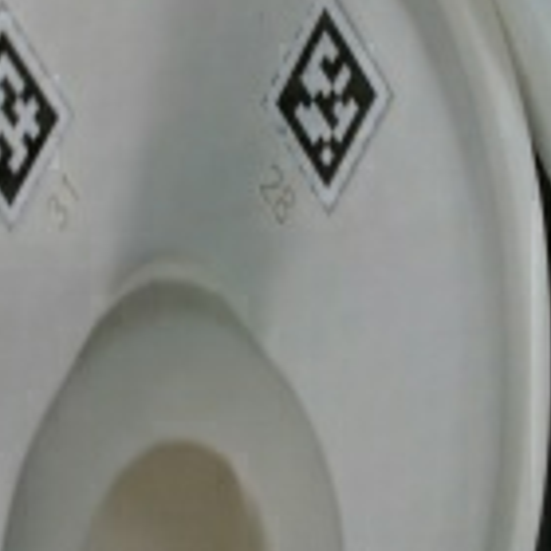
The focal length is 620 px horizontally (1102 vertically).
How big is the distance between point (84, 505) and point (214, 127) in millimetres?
108

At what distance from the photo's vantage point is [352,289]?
178 millimetres

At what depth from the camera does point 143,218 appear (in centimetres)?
17.0

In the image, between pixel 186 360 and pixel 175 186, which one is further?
pixel 175 186

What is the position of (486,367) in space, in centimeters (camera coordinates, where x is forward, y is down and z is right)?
(18.3, 1.5, 6.0)

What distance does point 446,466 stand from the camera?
18.4 centimetres

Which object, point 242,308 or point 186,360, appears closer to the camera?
point 186,360

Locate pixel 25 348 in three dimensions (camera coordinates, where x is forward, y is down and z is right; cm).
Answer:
(16.8, 1.1, -6.9)

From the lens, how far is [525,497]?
17.7 centimetres

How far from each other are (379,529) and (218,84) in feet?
0.279

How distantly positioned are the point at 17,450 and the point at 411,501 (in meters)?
0.113

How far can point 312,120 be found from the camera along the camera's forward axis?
6.90 inches

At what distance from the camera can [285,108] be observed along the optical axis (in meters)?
0.174

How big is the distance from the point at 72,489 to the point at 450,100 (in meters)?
0.136

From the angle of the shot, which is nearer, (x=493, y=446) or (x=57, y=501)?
(x=57, y=501)

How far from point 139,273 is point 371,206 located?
0.066m

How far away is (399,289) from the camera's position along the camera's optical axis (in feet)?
0.590

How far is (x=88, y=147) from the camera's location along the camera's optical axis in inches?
6.61

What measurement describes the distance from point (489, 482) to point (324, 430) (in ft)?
0.160

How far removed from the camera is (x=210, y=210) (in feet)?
0.566

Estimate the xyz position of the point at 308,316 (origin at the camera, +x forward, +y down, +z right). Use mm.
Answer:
(177, 7, 9)
